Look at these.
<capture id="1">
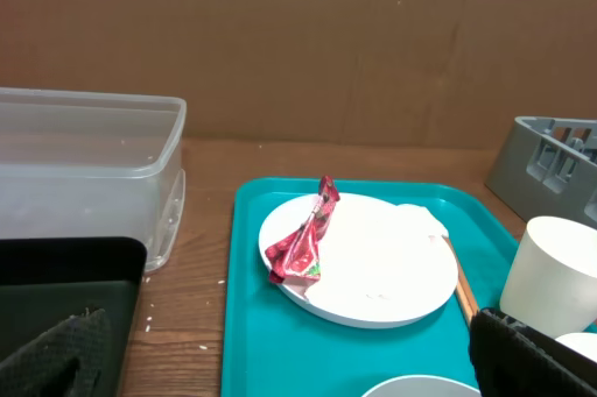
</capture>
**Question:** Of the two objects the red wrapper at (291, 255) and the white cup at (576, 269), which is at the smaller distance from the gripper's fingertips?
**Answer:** red wrapper

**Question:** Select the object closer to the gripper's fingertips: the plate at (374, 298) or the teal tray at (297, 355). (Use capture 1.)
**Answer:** teal tray

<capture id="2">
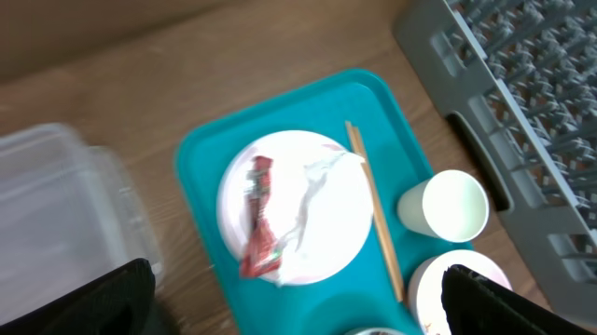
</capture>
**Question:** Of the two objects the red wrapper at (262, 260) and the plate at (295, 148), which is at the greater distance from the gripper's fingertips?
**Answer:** plate

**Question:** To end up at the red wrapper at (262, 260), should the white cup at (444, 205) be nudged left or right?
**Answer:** left

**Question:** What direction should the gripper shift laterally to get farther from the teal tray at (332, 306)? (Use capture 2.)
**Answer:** left

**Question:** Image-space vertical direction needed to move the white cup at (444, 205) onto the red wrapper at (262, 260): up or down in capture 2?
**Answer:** down

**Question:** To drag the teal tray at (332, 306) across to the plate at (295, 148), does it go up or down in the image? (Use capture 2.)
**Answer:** up

